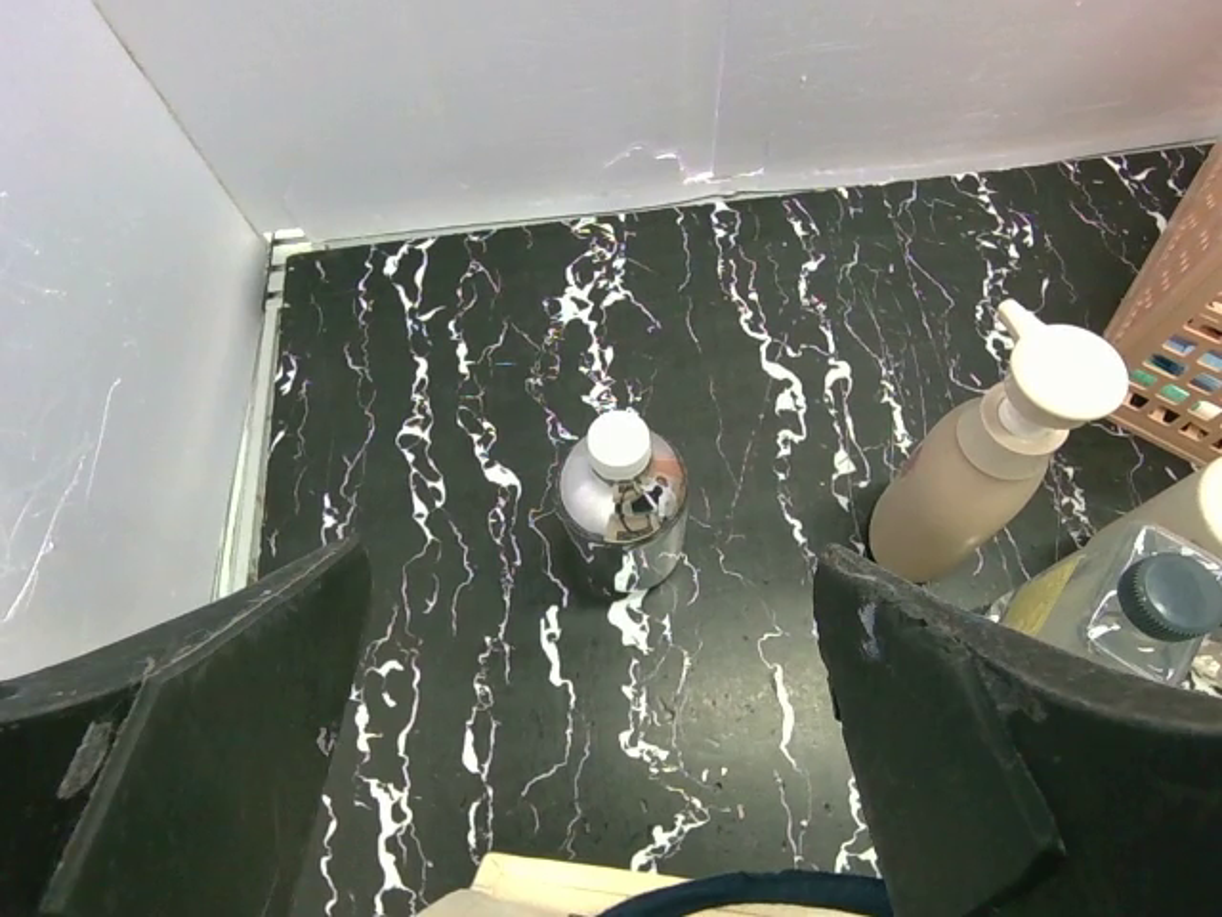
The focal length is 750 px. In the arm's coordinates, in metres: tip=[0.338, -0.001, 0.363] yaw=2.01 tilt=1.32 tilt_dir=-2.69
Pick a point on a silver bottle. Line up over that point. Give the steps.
Silver bottle: at (623, 512)
Where the gripper would land: (618, 738)
Error right in the picture ~ 0.006 m
Error up in the picture ~ 0.101 m
Picture right, in the arm's axes = (cos(yaw), sin(yaw)) = (cos(2.01), sin(2.01)) = (-0.425, 0.905)
Picture up, in the arm's axes = (-sin(yaw), cos(yaw)) = (-0.905, -0.425)
Move = error right * picture right + error up * picture up = 0.006 * (-0.425, 0.905) + 0.101 * (-0.905, -0.425) = (-0.094, -0.037) m
Target = tip + move = (0.338, -0.001) + (-0.094, -0.037) = (0.244, -0.038) m
Distance to move = sqrt((-0.094)**2 + (-0.037)**2) = 0.101 m
Lined up before moving (within 0.02 m)? 0.101 >= 0.02, so no
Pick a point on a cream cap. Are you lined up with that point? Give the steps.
Cream cap: at (1068, 375)
Where the gripper would land: (618, 738)
Error right in the picture ~ 0.197 m
Error up in the picture ~ 0.126 m
Picture right, in the arm's axes = (cos(yaw), sin(yaw)) = (cos(2.01), sin(2.01)) = (-0.425, 0.905)
Picture up, in the arm's axes = (-sin(yaw), cos(yaw)) = (-0.905, -0.425)
Move = error right * picture right + error up * picture up = 0.197 * (-0.425, 0.905) + 0.126 * (-0.905, -0.425) = (-0.198, 0.125) m
Target = tip + move = (0.338, -0.001) + (-0.198, 0.125) = (0.140, 0.124) m
Distance to move = sqrt((-0.198)**2 + 0.125**2) = 0.234 m
Lined up (within 0.02 m)? 0.234 >= 0.02, so no
